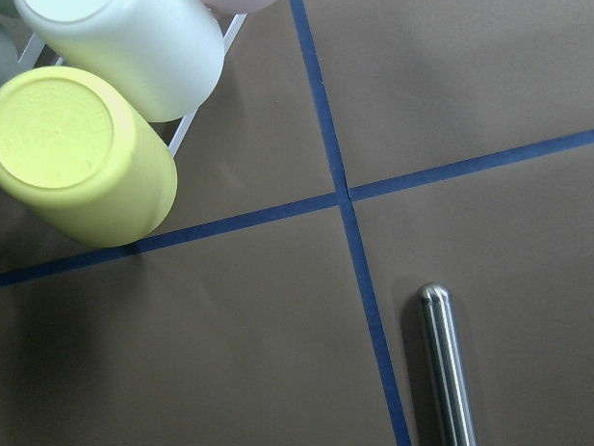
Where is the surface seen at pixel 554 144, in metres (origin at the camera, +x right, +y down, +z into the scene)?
(0.181, -0.055, 0.314)

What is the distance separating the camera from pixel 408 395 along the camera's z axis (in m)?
0.314

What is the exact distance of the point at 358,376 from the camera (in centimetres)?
31.6

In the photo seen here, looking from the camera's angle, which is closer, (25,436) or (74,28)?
(74,28)

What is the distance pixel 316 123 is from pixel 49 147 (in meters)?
0.192

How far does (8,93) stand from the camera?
0.558ft

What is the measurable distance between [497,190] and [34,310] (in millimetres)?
346

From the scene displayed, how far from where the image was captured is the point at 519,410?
309 millimetres

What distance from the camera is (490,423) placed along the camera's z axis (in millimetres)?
310

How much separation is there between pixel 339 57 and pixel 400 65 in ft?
0.144

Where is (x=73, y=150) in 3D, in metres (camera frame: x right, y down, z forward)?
(-0.085, -0.027, 0.171)

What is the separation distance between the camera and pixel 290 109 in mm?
325

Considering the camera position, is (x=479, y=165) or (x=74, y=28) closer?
(x=74, y=28)

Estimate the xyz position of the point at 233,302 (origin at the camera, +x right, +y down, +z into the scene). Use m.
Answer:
(-0.046, 0.058, 0.322)

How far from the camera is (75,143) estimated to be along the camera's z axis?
172 mm

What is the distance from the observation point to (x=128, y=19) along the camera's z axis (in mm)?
180

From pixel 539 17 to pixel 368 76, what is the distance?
12.9cm

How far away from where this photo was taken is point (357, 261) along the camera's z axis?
12.56 inches

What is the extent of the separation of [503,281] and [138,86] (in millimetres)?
264
